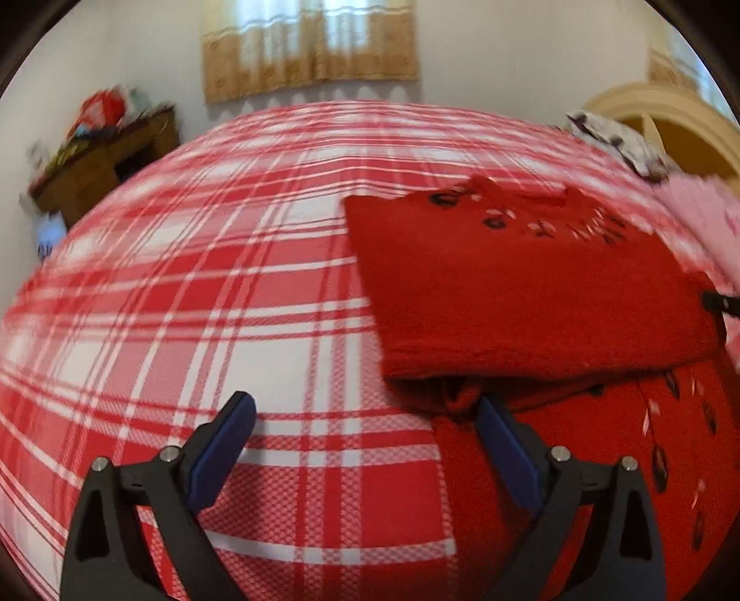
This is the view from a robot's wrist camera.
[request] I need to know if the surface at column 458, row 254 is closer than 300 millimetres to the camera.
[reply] yes
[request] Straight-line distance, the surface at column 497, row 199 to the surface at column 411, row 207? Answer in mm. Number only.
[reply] 93
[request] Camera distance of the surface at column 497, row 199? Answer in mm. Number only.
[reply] 237
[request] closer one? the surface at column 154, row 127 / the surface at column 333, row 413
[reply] surface at column 333, row 413
